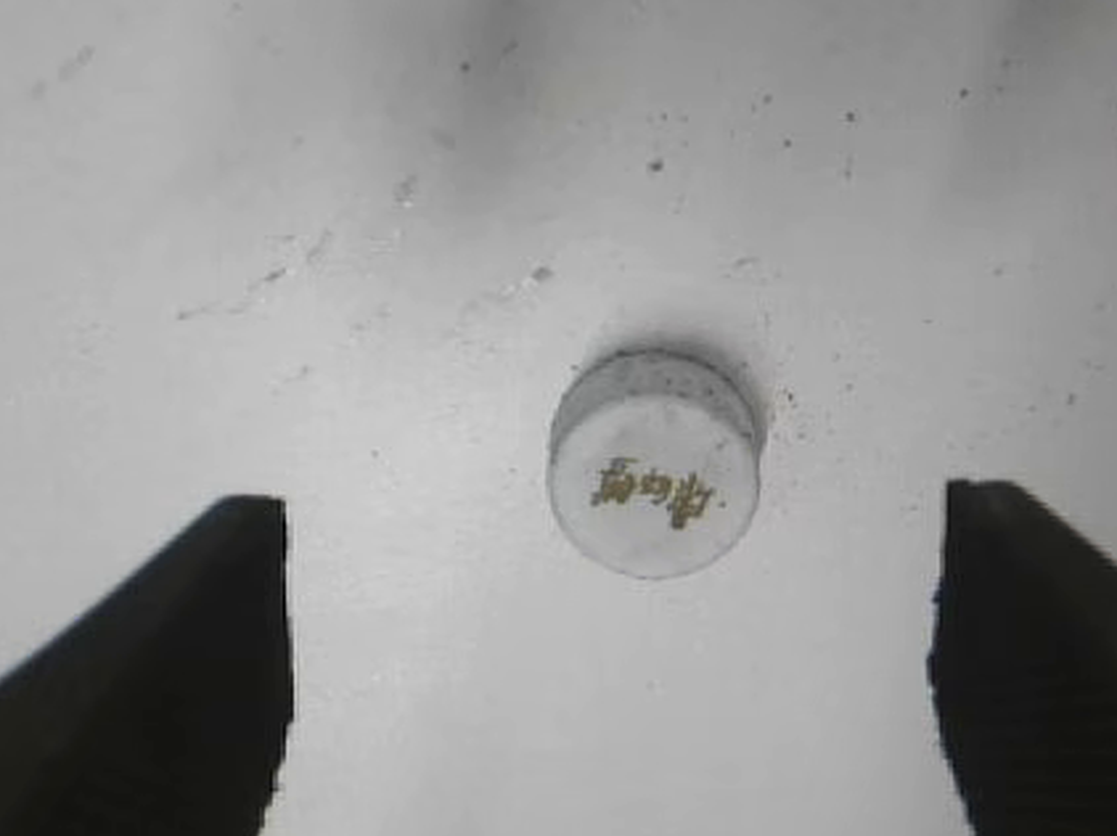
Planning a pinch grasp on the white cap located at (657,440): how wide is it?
2.6 cm
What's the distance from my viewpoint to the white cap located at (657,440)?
16.4 cm
